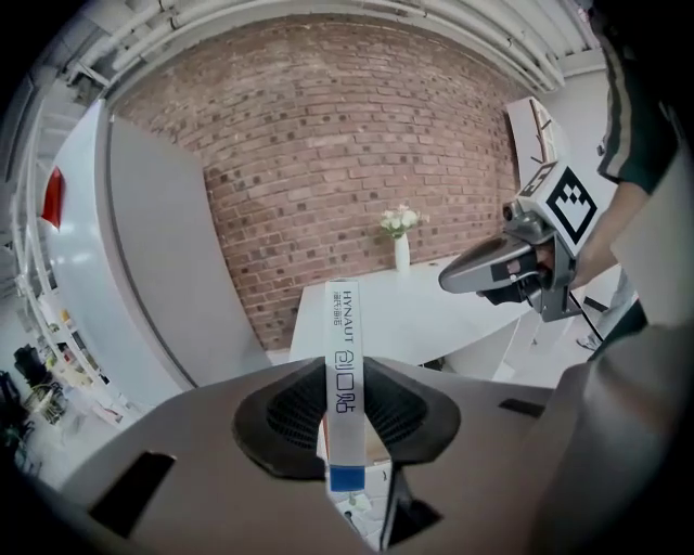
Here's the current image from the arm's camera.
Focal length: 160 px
Operator: Estimate how far from the lens the small flat white box seen at (x=342, y=369) is. Give it in centimetres. Reply in plain English.
Robot: 10.0 cm, roughly.
Operator: So is the spot at (x=267, y=175) further from the camera than 100 cm, would you say? Answer yes or no.
Robot: no
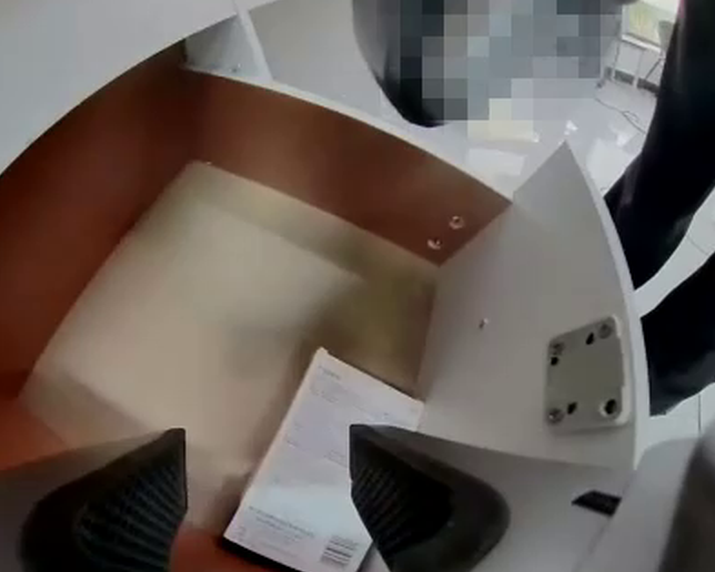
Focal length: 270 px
Operator: Estimate how far from the lens the open drawer seen at (x=60, y=257) is. Give it in centimetres. Reply in plain English.
Robot: 11.1 cm, roughly.
